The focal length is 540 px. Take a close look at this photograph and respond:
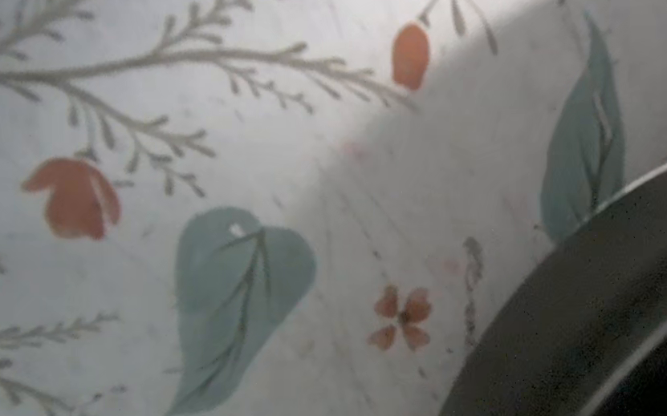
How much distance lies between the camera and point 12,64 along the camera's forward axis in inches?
3.71

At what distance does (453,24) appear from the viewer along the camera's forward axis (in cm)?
8.4

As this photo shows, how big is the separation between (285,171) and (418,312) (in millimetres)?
29

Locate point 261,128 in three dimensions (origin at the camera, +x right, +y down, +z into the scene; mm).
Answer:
(-9, -10, 90)

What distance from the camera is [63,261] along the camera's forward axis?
9.5 cm

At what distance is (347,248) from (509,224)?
0.085 feet

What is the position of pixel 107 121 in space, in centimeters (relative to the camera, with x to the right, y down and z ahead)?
(-3.0, -1.0, 9.3)

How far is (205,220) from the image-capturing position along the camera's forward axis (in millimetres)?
92

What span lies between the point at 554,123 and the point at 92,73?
0.066m

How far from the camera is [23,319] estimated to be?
0.097m

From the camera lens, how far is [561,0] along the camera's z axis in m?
0.082

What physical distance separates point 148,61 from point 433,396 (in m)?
0.063

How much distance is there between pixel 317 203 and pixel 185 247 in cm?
2.1

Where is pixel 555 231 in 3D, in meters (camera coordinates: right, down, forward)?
(0.036, 0.003, 0.084)

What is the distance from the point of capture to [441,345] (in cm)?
8.8

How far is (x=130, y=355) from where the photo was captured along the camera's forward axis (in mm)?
95

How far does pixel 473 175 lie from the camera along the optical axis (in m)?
0.085
